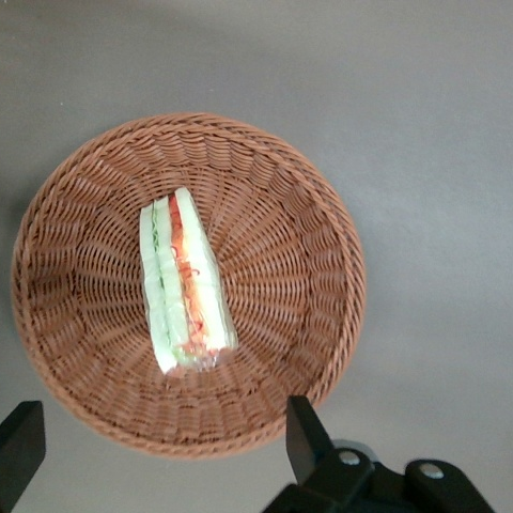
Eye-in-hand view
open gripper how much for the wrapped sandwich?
2.2 inches.

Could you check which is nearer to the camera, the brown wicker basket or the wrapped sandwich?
The wrapped sandwich.

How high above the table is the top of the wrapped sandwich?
5.2 inches.

